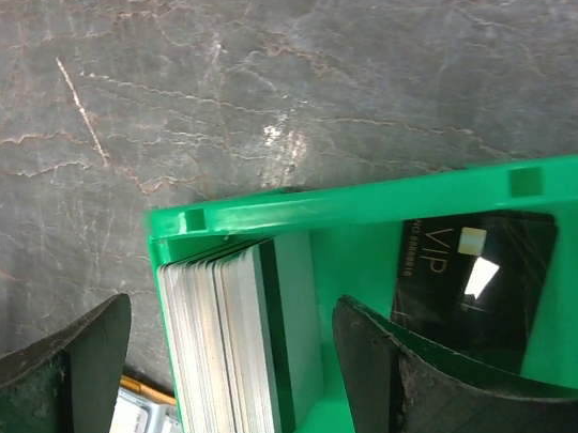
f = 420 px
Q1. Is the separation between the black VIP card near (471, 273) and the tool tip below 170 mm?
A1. yes

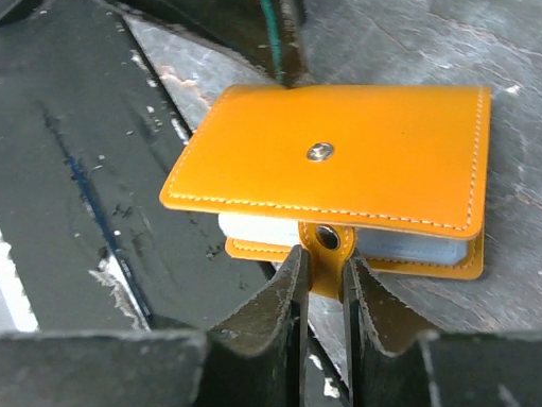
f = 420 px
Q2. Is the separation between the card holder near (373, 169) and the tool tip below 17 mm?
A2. no

